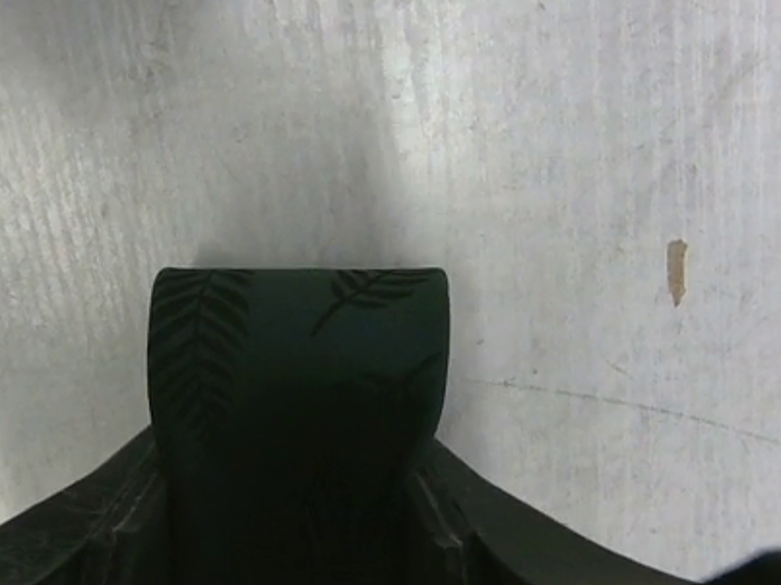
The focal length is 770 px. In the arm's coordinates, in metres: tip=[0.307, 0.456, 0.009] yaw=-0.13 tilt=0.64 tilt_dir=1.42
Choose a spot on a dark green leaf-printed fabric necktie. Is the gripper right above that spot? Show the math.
Dark green leaf-printed fabric necktie: at (297, 382)
Going straight down, the gripper lands at: (271, 416)
Error right in the picture: about 0.004 m
Error up in the picture: about 0.018 m
Picture right, in the arm's axes = (cos(yaw), sin(yaw)) = (cos(-0.13), sin(-0.13)) = (0.992, -0.130)
Picture up, in the arm's axes = (-sin(yaw), cos(yaw)) = (0.130, 0.992)
Move = error right * picture right + error up * picture up = 0.004 * (0.992, -0.130) + 0.018 * (0.130, 0.992) = (0.006, 0.017) m
New position = tip + move = (0.307, 0.456) + (0.006, 0.017) = (0.313, 0.473) m
Distance to move = sqrt(0.006^2 + 0.017^2) = 0.018 m
Lined up (within 0.02 m)? 0.018 < 0.02, so yes
